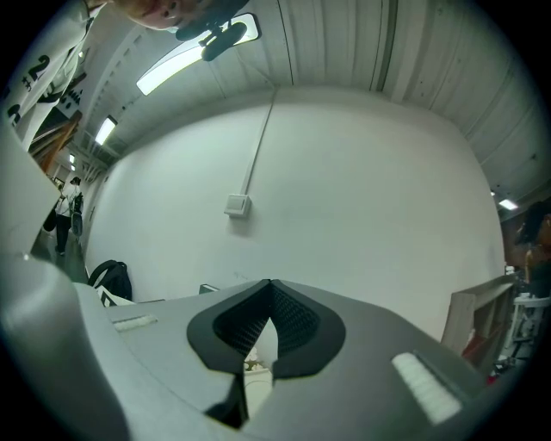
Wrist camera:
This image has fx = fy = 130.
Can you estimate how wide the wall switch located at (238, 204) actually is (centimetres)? 9.6
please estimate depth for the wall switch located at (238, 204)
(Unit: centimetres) 49.2
